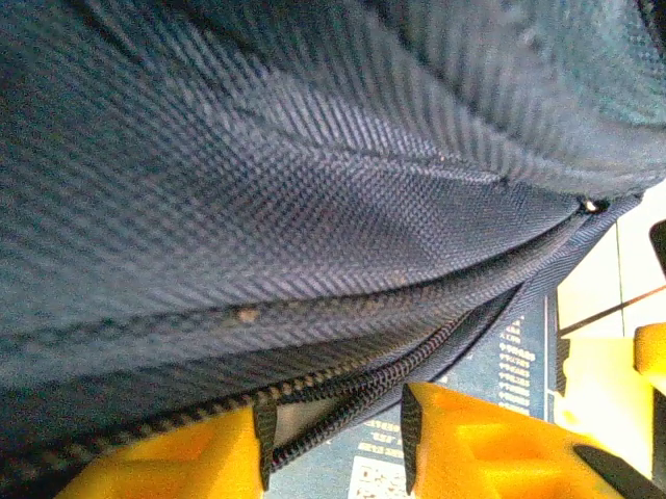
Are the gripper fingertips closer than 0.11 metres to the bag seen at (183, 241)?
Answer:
Yes.
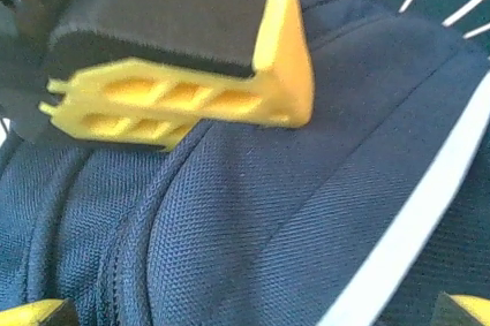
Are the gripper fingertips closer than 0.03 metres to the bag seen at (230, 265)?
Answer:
Yes.
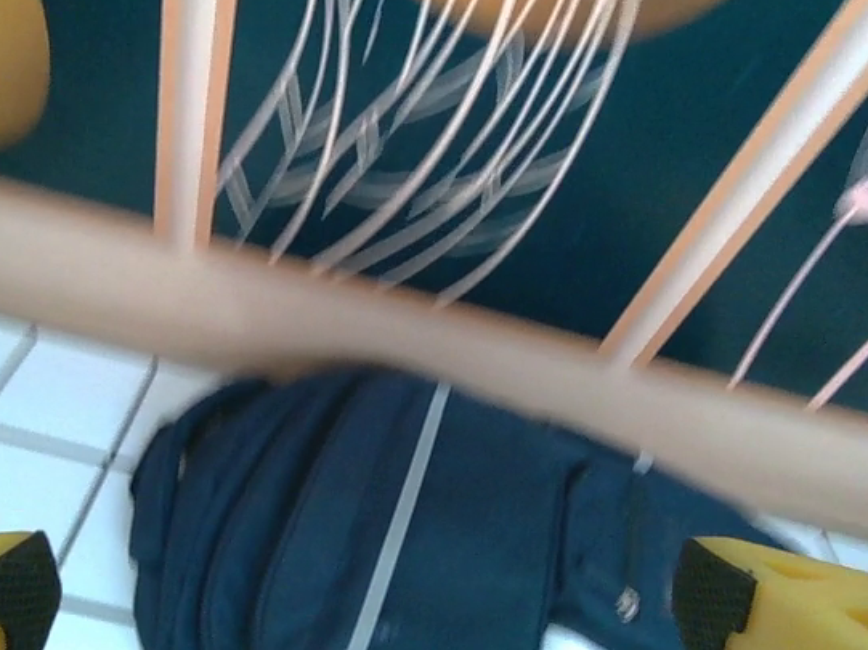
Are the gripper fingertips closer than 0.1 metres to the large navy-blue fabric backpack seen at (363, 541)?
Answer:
No.
